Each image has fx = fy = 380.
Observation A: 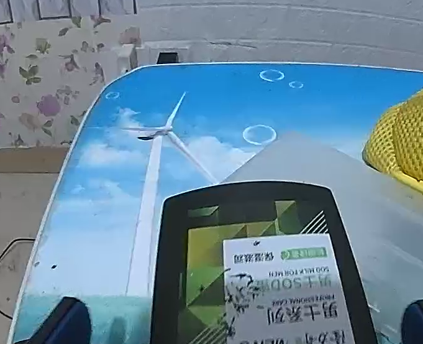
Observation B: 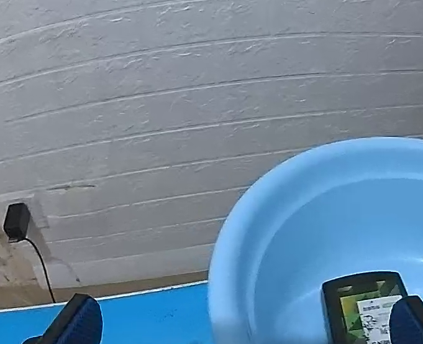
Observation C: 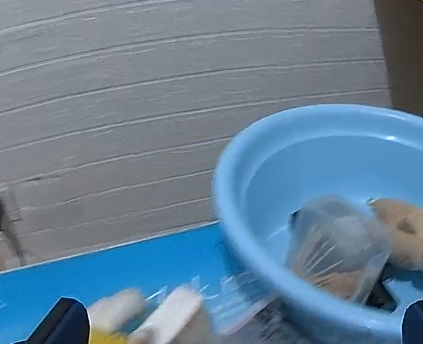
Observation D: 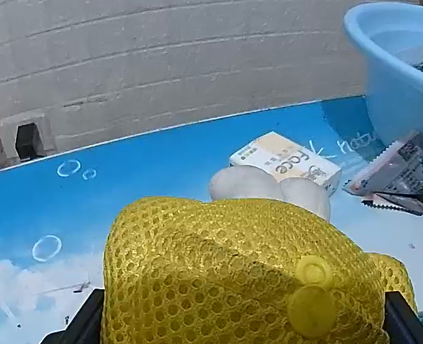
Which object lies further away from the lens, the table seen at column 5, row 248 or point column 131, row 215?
the table seen at column 5, row 248

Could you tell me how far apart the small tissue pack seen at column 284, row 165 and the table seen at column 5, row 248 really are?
19.9 centimetres

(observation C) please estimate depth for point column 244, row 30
67.8 centimetres

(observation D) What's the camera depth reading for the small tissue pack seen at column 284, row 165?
24.7 centimetres

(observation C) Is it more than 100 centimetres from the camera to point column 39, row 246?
nope

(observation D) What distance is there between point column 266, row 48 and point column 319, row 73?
15.3 centimetres

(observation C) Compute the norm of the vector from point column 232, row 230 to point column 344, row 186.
18.6 centimetres

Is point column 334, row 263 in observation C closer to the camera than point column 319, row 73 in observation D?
yep

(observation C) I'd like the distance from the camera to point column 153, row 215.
87.2 centimetres

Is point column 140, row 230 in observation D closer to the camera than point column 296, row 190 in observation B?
yep

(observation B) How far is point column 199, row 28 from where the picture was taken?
57.7 centimetres

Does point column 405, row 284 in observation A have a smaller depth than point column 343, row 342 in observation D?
nope

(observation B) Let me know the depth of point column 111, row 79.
61.1 centimetres

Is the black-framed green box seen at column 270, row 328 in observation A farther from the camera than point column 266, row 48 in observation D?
nope

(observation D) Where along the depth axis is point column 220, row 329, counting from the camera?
8.1 centimetres

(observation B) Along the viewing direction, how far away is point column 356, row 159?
26.5 centimetres

